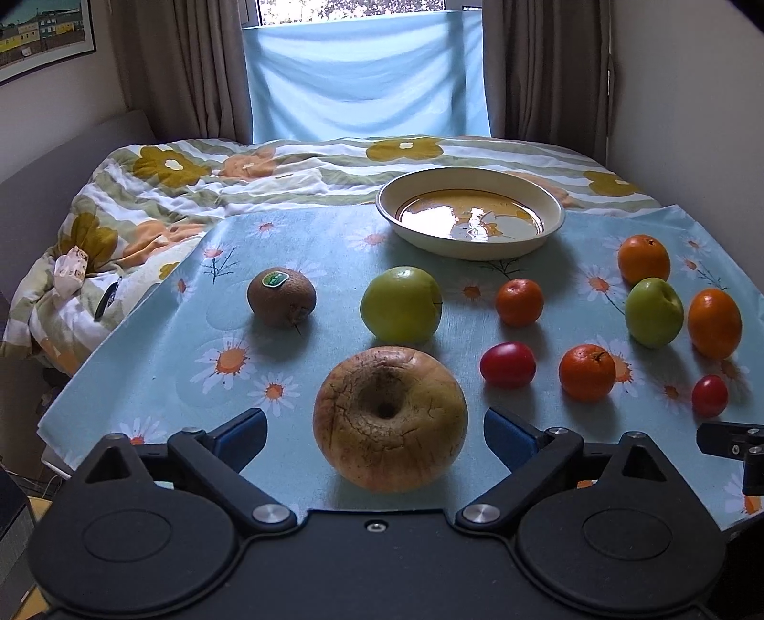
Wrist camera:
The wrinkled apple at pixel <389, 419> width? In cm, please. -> 6.9 centimetres
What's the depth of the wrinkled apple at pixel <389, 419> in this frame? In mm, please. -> 149 millimetres
